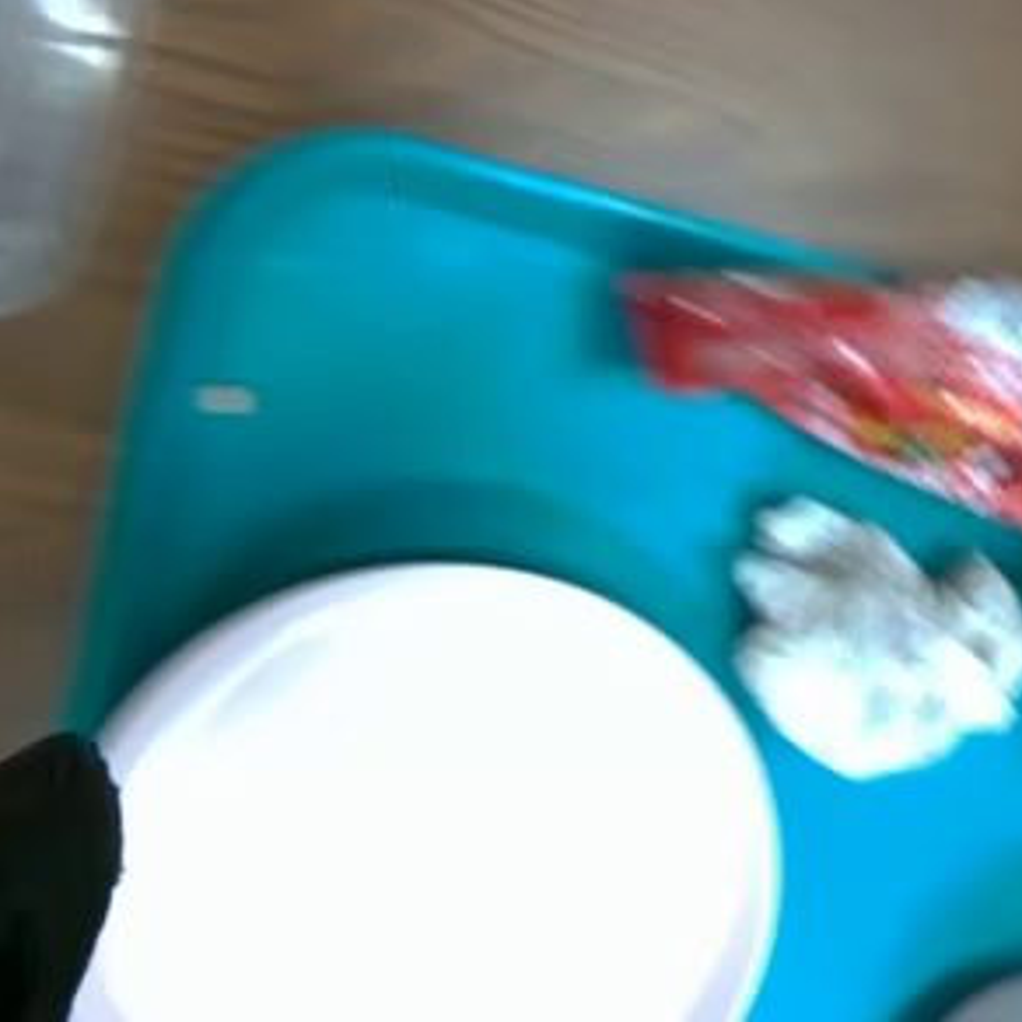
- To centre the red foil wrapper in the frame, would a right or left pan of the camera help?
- Right
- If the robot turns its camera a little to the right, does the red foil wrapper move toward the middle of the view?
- Yes
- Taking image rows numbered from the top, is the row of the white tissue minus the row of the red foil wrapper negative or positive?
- Positive
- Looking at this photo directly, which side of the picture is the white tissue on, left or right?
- Right
